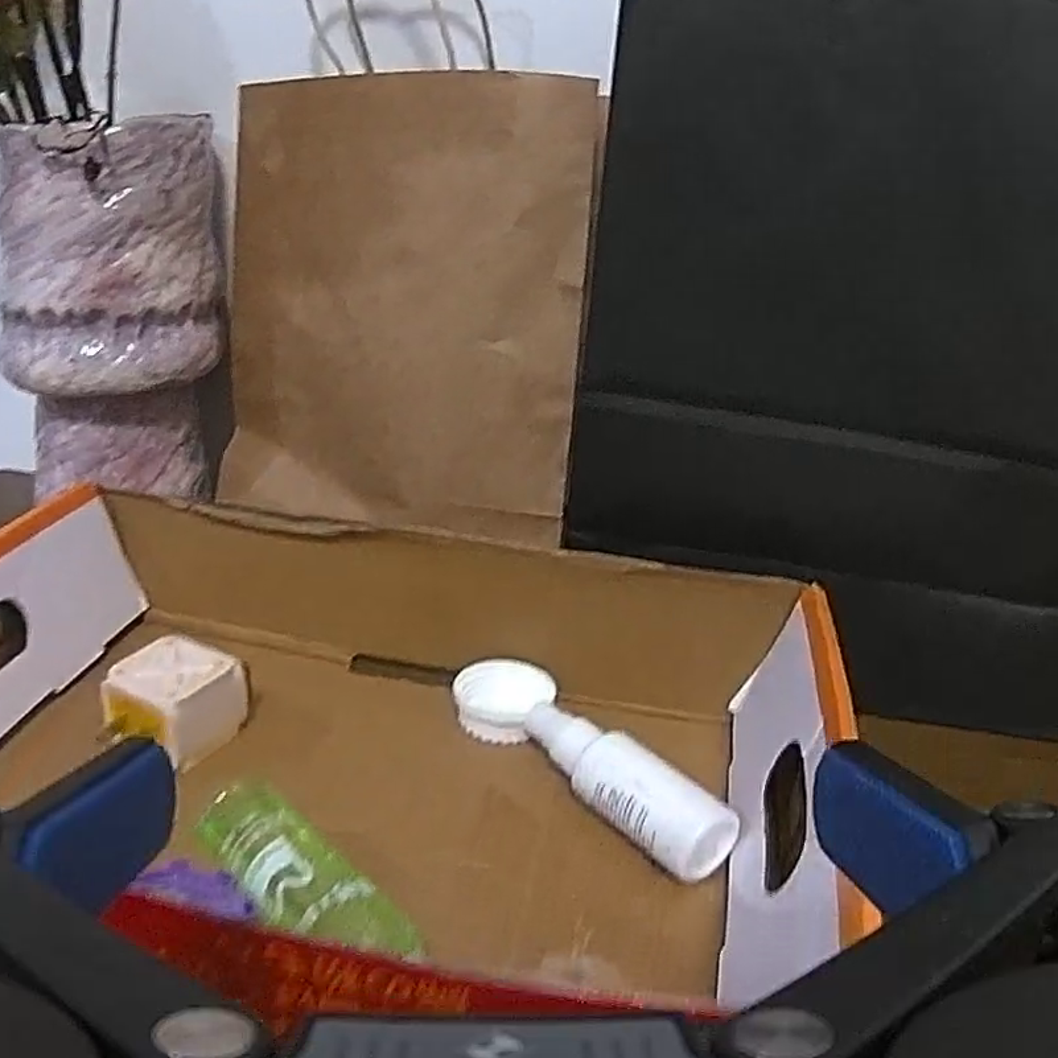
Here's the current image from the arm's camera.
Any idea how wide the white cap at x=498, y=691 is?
The white cap at x=498, y=691 measures 41 mm across.
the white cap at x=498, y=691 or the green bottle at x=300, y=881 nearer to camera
Between the green bottle at x=300, y=881 and the white cap at x=498, y=691, the nearer to the camera turns out to be the green bottle.
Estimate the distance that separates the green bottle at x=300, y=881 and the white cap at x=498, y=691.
The direct distance between the green bottle at x=300, y=881 and the white cap at x=498, y=691 works out to 153 mm.
